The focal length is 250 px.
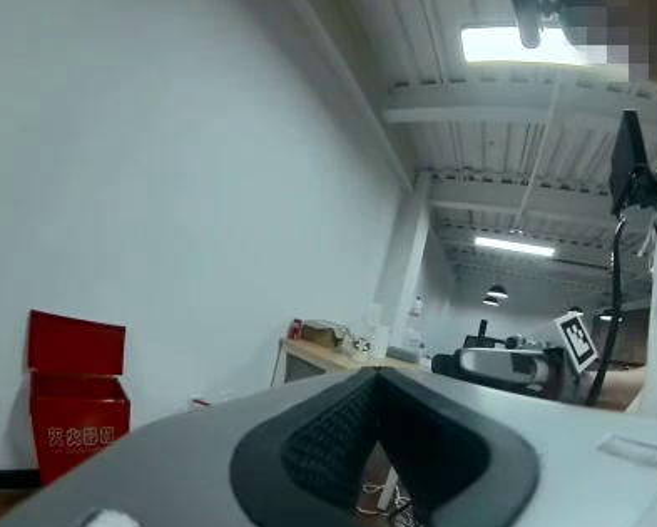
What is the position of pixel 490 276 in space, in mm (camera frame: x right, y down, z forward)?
(2490, 235, 3385)

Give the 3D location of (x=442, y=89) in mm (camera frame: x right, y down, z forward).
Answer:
(714, -1182, 1358)

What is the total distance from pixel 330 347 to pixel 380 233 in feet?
3.838

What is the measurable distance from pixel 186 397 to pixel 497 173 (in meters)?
2.830

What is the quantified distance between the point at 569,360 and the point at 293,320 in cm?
143.6

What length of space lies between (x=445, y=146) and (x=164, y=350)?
2.439 m

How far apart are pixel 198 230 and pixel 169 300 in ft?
0.952

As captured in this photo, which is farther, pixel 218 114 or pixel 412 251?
pixel 412 251

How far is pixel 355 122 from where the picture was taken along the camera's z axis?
1.645 meters

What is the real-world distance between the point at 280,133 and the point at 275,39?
1.532ft

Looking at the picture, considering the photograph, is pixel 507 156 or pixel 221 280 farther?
pixel 507 156

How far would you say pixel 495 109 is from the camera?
1133 millimetres

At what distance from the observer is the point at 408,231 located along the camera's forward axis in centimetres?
240.8

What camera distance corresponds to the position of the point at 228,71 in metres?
0.882

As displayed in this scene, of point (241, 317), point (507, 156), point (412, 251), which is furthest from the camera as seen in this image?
point (412, 251)

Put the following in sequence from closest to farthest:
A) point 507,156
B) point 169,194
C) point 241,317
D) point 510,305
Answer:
1. point 169,194
2. point 241,317
3. point 507,156
4. point 510,305

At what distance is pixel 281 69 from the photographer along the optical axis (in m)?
1.071

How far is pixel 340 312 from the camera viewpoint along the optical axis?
1906 millimetres

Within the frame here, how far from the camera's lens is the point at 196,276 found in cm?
101.7

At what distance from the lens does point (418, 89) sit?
1.473 metres

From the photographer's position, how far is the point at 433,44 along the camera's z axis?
1.128 meters

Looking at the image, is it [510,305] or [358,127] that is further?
[510,305]

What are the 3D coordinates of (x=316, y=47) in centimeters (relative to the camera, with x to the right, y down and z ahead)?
(-12.6, -122.5, 119.0)
